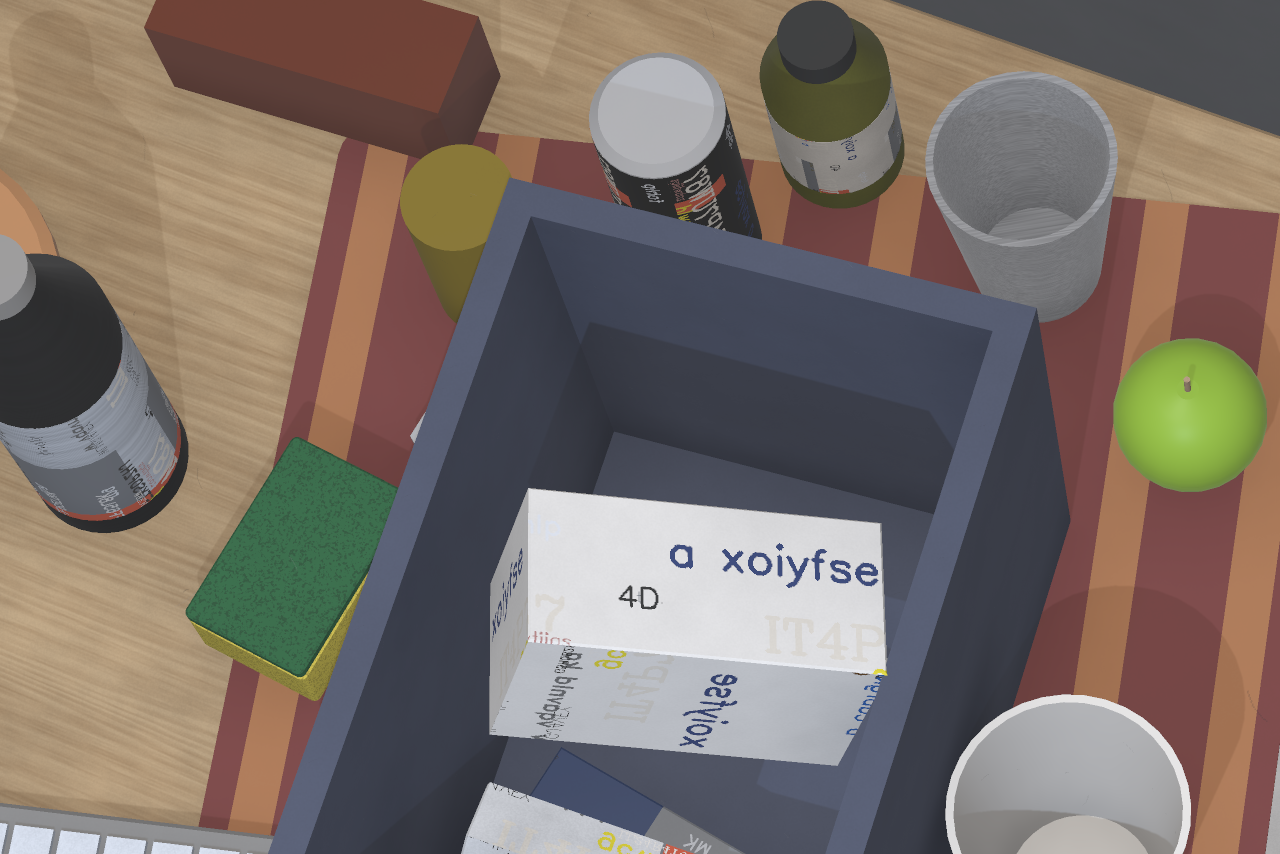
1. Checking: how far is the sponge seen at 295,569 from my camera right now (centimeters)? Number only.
198
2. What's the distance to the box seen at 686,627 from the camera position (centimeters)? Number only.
173
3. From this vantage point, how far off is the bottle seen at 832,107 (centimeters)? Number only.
196
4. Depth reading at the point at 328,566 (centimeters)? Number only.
197
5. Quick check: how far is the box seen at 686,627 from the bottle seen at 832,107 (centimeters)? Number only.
31
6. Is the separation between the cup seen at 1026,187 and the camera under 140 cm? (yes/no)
no
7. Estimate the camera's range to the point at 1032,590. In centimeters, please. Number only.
193
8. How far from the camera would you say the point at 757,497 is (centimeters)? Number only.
200
